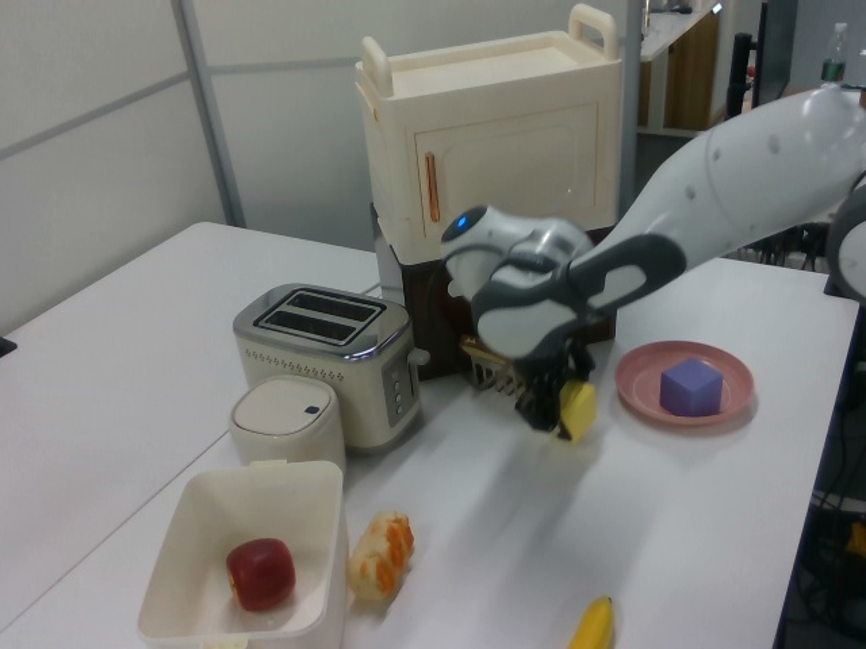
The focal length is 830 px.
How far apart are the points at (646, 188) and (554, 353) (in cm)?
32.4
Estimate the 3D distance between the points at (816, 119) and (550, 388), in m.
0.518
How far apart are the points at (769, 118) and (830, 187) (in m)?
0.075
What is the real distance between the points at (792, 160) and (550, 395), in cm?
49.8
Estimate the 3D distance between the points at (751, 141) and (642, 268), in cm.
14.3
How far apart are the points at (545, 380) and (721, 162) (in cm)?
44.0
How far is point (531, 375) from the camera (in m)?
1.056
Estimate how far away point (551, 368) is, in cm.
104.8
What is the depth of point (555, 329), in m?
0.843
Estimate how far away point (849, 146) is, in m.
0.647
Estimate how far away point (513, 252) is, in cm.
91.5
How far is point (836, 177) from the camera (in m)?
0.653
